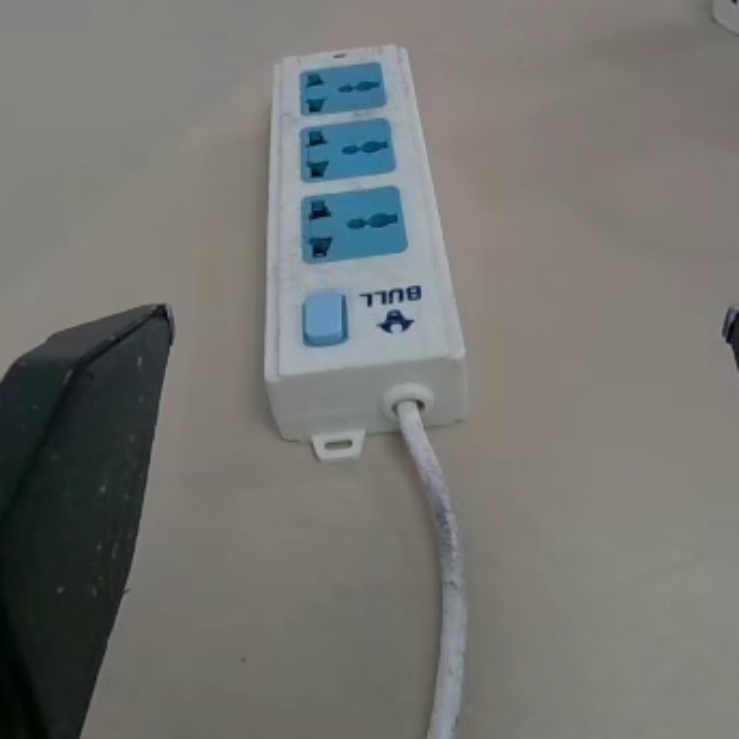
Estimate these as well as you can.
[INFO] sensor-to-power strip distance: 24.7cm
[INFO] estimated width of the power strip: 5.6cm
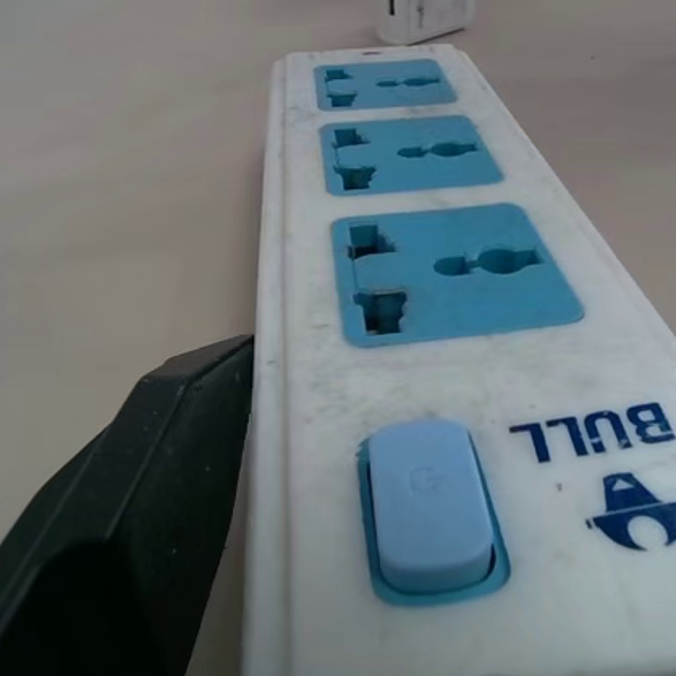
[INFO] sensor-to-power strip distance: 6.6cm
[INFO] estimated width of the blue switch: 1.2cm
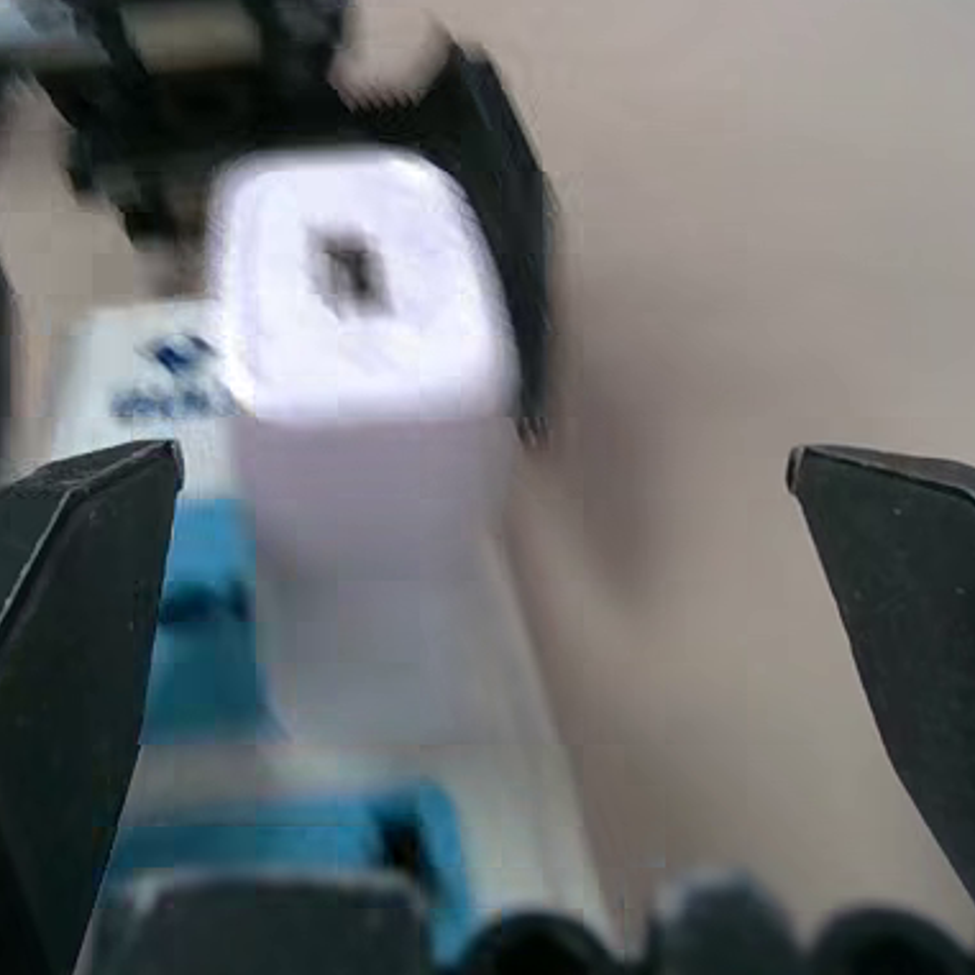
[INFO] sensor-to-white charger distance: 9.3cm
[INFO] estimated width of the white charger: 2.6cm
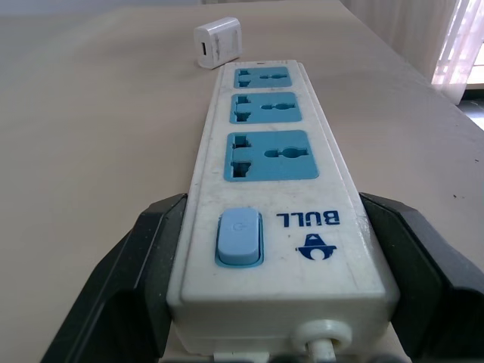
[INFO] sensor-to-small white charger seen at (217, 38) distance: 27.4cm
